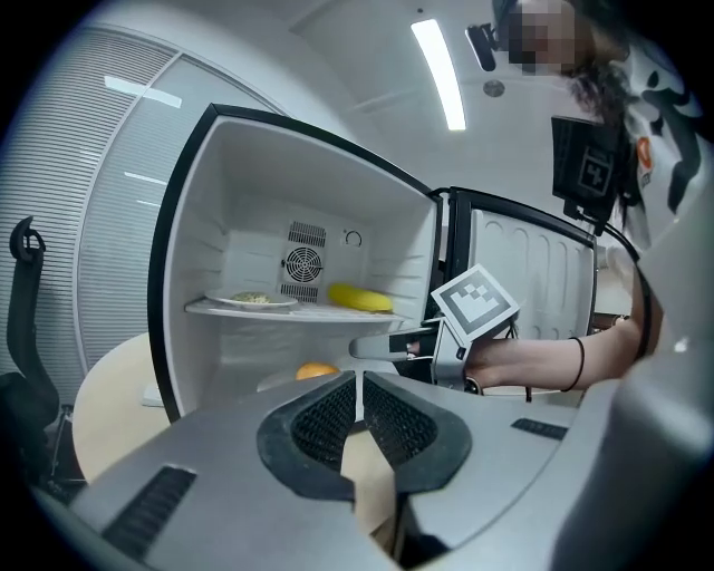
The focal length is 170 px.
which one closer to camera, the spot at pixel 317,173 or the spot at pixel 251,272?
The spot at pixel 317,173 is in front.
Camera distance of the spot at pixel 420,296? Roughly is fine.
Maybe 30 cm.
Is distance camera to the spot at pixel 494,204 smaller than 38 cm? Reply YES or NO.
YES
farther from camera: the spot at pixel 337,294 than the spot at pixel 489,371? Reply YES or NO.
YES
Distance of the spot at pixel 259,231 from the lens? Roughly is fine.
Estimated at 32 cm.
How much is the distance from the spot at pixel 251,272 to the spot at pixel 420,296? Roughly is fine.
My estimate is 35 cm.
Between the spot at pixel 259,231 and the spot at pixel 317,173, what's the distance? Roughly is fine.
The distance is about 18 cm.
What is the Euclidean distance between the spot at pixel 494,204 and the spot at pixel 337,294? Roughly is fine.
37 cm or so.
